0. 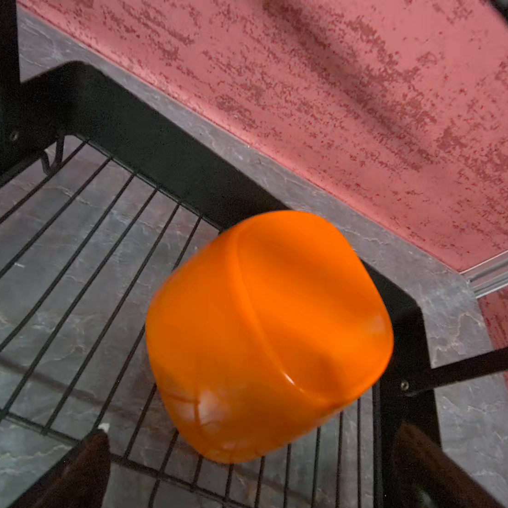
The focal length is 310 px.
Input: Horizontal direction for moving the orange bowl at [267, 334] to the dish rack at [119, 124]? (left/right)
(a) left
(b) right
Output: (a) left
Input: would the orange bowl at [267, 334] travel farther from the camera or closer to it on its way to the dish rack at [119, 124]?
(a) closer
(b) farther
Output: (b) farther
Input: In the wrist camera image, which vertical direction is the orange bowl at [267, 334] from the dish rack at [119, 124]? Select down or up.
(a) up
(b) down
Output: (b) down
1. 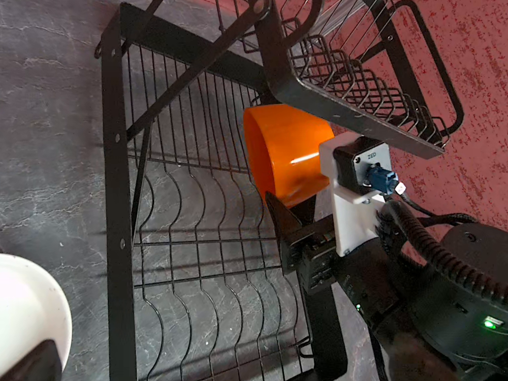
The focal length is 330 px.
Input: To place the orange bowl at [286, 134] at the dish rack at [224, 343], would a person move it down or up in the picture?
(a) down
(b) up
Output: (a) down
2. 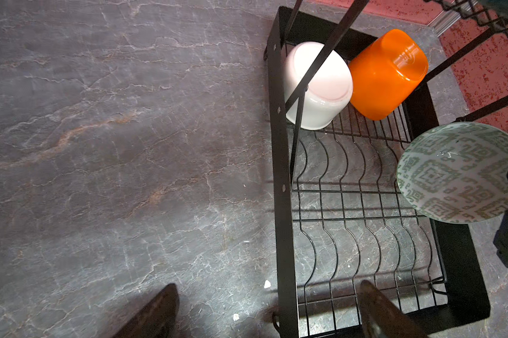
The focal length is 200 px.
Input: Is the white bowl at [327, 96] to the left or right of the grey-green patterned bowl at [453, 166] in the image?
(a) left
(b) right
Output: (a) left
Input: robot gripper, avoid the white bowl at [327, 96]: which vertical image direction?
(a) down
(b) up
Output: (a) down
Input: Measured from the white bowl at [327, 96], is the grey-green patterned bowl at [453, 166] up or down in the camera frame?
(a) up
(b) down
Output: (b) down
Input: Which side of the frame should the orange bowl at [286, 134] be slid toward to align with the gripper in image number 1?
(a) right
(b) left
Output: (b) left
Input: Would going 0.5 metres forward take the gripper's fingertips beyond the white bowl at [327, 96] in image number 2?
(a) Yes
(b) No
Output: (a) Yes
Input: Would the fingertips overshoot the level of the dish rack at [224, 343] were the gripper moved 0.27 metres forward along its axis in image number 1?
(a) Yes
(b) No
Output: (a) Yes
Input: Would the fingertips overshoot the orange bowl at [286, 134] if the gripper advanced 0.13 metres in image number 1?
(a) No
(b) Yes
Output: (a) No
